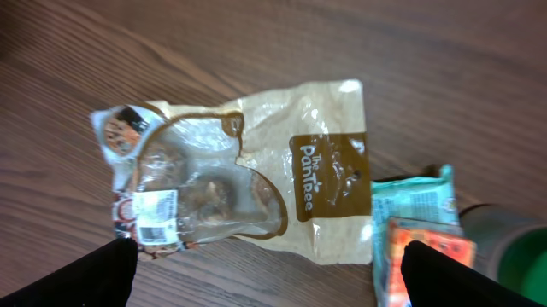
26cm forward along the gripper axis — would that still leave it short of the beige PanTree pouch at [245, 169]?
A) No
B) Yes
A) No

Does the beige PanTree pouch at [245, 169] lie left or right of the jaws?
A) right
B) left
B) left

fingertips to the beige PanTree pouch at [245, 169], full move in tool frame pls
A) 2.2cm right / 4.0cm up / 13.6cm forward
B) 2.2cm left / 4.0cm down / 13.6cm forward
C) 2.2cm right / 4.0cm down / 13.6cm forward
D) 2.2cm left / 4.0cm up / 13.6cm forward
B) 2.2cm left / 4.0cm down / 13.6cm forward

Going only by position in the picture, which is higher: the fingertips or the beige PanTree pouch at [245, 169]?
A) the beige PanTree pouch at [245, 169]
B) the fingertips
A) the beige PanTree pouch at [245, 169]

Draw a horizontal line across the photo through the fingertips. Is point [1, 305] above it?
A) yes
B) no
B) no

